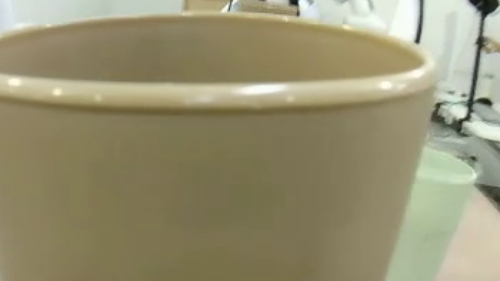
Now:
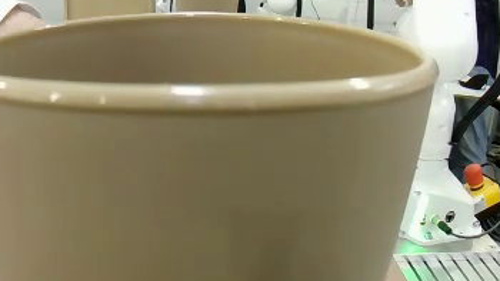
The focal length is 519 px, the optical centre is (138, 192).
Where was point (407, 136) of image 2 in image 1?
on the gripper
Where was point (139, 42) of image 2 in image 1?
moved
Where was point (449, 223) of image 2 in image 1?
out of view
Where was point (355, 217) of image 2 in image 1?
on the gripper
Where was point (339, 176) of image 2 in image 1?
on the gripper
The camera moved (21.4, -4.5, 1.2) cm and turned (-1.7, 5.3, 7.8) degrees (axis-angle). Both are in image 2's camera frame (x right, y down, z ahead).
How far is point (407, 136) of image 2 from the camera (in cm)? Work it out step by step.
In image 1: it moves with the camera, so can't triangulate
Estimated depth ≈ 5.9 cm
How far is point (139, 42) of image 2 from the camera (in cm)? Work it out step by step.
In image 1: it moved, so can't triangulate
Estimated depth ≈ 11.1 cm
